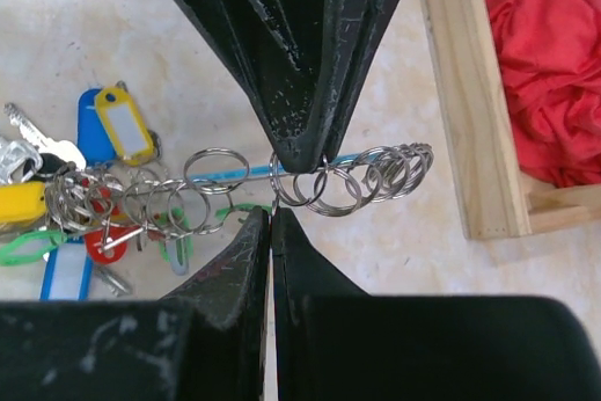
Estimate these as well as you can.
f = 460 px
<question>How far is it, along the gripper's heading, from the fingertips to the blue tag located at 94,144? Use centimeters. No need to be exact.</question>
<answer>Something like 9 centimeters.</answer>
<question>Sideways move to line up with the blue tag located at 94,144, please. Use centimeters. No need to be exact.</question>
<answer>Best guess: 10 centimeters left.</answer>
